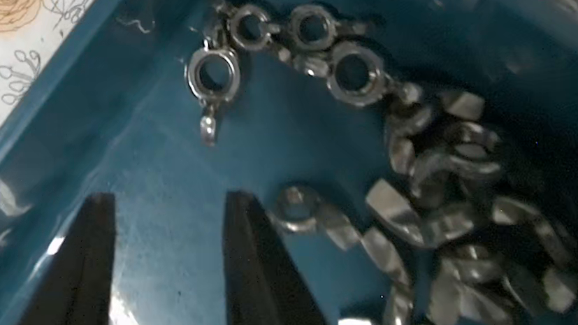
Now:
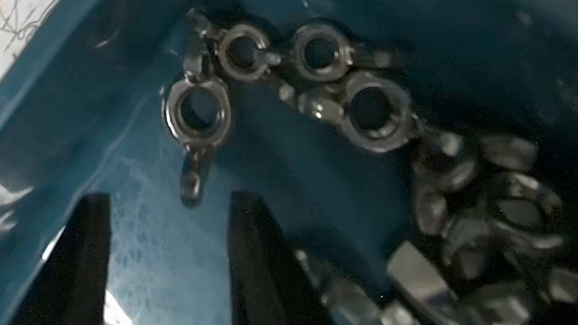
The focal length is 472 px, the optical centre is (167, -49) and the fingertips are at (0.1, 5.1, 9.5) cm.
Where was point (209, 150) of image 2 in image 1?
[223, 104]
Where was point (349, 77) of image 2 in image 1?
[335, 46]
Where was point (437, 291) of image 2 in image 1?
[403, 211]
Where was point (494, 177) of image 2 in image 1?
[450, 126]
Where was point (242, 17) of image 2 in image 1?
out of view
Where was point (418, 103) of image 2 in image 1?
[390, 66]
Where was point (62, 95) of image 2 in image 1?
[100, 66]
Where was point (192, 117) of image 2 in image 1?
[208, 80]
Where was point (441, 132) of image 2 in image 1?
[406, 84]
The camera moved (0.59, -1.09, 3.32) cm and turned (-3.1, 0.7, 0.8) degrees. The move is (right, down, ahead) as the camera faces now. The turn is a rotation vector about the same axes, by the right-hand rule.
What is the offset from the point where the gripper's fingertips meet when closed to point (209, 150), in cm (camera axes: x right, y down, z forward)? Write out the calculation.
Match in image 1: (223, 104)
Lens distortion: small
With the camera's turn undone = (223, 104) rotated by (3.1, -0.7, -0.8) degrees = (218, 75)
Shift in y = 75 - 150 = -75 px
Pixels from centre = 75 - (-49) = 124 px
Depth = (focal length * move down - pixels from centre * move ahead) / shift = (472 * (-1.09) - 124 * 3.32) / (-75) = (-514.48 - 411.68) / (-75) = -926.16 / (-75) = 12.3 cm
Right of the camera: about 1.1 cm
Down from the camera: about 4.8 cm
Offset = (right, down, depth) - fingertips = (1.1, 4.8, 12.3) - (0.1, 5.1, 9.5) = (1.0, -0.3, 2.8) cm
Would the fingertips close on that exact spot? no
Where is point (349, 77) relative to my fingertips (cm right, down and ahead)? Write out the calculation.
Match in image 1: (335, 46)
Lens distortion: small
With the camera's turn undone = (335, 46) rotated by (3.1, -0.7, -0.8) degrees = (328, 17)
Shift in y = 17 - 77 = -60 px
Pixels from centre = 17 - (-49) = 66 px
Depth = (focal length * move down - pixels from centre * move ahead) / shift = (472 * (-1.09) - 66 * 3.32) / (-60) = (-514.48 - 219.12) / (-60) = -733.6 / (-60) = 12.2 cm
Right of the camera: about 4.7 cm
Down from the camera: about 3.0 cm
Offset = (right, down, depth) - fingertips = (4.7, 3.0, 12.2) - (0.1, 5.1, 9.5) = (4.6, -2.1, 2.7) cm
Would the fingertips close on that exact spot? no
